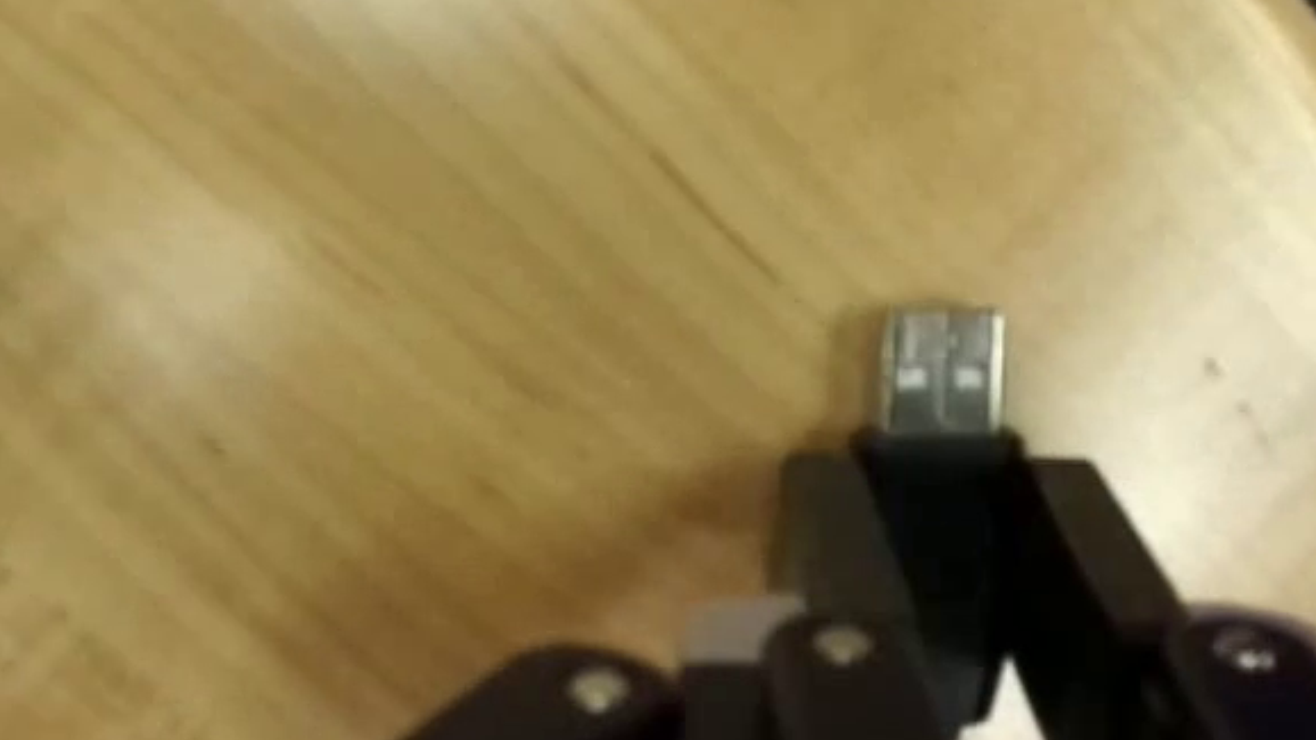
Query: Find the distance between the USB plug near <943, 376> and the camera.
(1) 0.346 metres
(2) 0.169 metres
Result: (2)
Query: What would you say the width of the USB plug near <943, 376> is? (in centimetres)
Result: 1.3 centimetres
